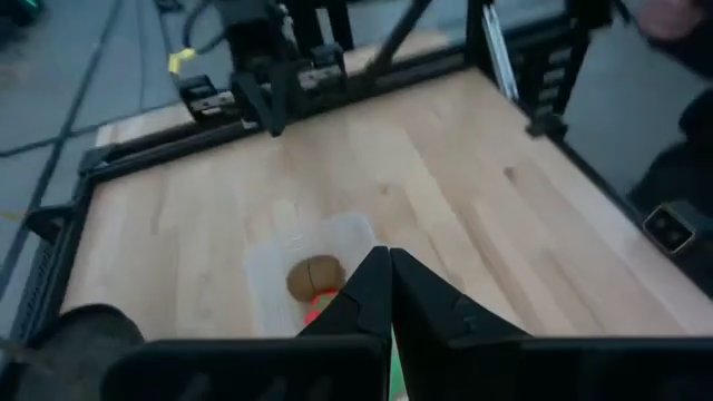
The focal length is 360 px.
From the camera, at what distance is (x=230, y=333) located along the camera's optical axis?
41.8 cm

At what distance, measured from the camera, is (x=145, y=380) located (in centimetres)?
3.7

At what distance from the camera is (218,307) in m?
0.441

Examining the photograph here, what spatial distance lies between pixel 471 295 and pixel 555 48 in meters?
0.554

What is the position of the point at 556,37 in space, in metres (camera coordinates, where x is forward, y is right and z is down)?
(0.673, 0.371, -0.315)

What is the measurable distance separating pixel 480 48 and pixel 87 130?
2.635 meters

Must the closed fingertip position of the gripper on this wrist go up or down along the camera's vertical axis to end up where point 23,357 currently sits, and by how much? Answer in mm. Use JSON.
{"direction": "down", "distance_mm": 103}

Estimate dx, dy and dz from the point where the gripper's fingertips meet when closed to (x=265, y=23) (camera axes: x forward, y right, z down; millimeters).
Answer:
(254, -105, -202)

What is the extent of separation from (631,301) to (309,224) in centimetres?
38.3

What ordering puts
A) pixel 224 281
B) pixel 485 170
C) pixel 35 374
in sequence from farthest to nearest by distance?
pixel 485 170
pixel 224 281
pixel 35 374

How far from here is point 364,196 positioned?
0.516 metres

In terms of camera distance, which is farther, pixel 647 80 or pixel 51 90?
pixel 51 90

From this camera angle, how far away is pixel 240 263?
1.566ft

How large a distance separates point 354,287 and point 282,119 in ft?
1.017

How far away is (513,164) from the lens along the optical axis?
513 mm

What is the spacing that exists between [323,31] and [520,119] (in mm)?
582

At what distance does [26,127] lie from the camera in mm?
2487

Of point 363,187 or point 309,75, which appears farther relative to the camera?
point 363,187

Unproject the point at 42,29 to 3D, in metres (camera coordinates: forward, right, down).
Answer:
(3.613, -3.200, -1.766)

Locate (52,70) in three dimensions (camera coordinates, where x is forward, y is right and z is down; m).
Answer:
(2.991, -2.570, -1.119)

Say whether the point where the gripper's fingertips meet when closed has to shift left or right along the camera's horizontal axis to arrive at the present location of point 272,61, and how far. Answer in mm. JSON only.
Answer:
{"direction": "left", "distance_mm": 102}

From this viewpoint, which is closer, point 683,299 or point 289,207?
point 683,299

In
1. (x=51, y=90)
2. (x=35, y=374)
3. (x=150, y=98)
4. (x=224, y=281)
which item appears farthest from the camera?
(x=51, y=90)

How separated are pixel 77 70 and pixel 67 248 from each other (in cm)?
327.7

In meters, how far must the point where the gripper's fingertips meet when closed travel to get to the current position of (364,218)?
0.382

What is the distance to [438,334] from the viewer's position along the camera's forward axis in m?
0.061

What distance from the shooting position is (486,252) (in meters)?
0.433
